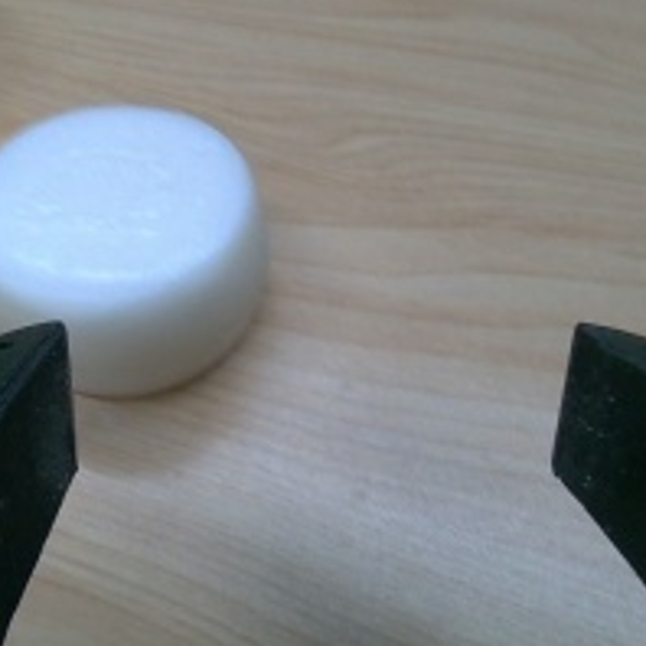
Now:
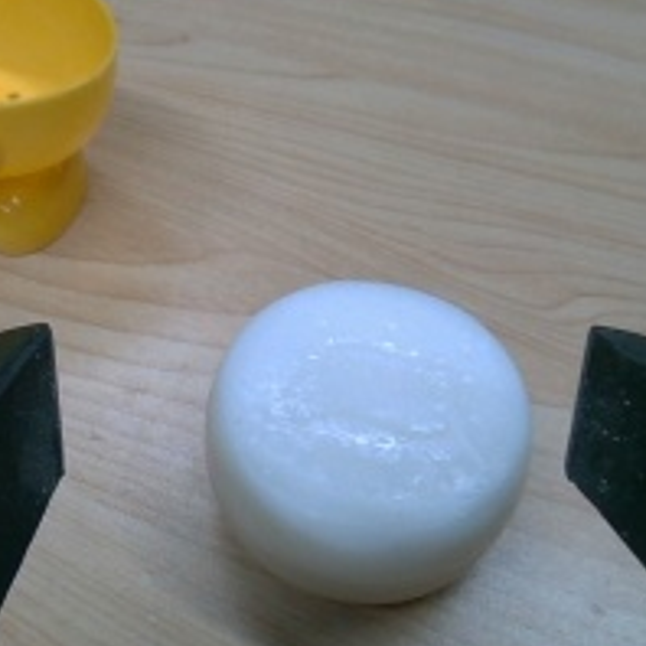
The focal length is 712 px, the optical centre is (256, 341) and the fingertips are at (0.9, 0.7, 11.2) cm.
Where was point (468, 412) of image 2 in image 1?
[191, 196]
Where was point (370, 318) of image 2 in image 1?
[113, 132]
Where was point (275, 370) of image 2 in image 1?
[19, 181]
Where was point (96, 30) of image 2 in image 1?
out of view
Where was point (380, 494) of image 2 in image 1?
[108, 270]
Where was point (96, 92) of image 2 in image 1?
out of view
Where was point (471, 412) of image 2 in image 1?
[194, 196]
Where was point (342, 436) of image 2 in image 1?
[76, 229]
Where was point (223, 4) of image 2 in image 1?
out of view
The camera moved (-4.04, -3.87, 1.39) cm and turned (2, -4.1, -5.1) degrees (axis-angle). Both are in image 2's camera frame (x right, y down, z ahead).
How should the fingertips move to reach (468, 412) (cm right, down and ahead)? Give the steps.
In image 1: (191, 196)
Lens distortion: small
Corrected for the turn = (191, 196) rotated by (-2, 4.1, 5.1) degrees = (254, 219)
Disparity in x = 254 - 468 = -214 px
Pixels from centre = 254 - 256 = -2 px
Depth = (focal length * move right - pixels from centre * move ahead) / disparity = (712 * (-4.04) - (-2) * 1.39) / (-214) = (-2876.48 - (-2.78)) / (-214) = -2873.7 / (-214) = 13.4 cm
Right of the camera = (x - centre x) * depth / focal length = (468 - 256) * 13.4 / 712 = 4.0 cm
Down from the camera = (y - centre y) * depth / focal length = (412 - 341) * 13.4 / 712 = 1.3 cm
Offset = (right, down, depth) - fingertips = (4.0, 1.3, 13.4) - (0.9, 0.7, 11.2) = (3.1, 0.6, 2.2) cm
Would the fingertips close on that exact spot? no
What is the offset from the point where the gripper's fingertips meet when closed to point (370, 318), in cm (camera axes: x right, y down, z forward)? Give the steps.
In image 1: (113, 132)
Lens distortion: small
Corrected for the turn = (113, 132) rotated by (-2, 4.1, 5.1) degrees = (184, 151)
Disparity in x = 184 - 370 = -186 px
Pixels from centre = 184 - 256 = -72 px
Depth = (focal length * move right - pixels from centre * move ahead) / disparity = (712 * (-4.04) - (-72) * 1.39) / (-186) = (-2876.48 - (-100.08)) / (-186) = -2776.4 / (-186) = 14.9 cm
Right of the camera = (x - centre x) * depth / focal length = (370 - 256) * 14.9 / 712 = 2.4 cm
Down from the camera = (y - centre y) * depth / focal length = (318 - 341) * 14.9 / 712 = -0.5 cm
Offset = (right, down, depth) - fingertips = (2.4, -0.5, 14.9) - (0.9, 0.7, 11.2) = (1.5, -1.2, 3.7) cm
Would the fingertips close on that exact spot? no
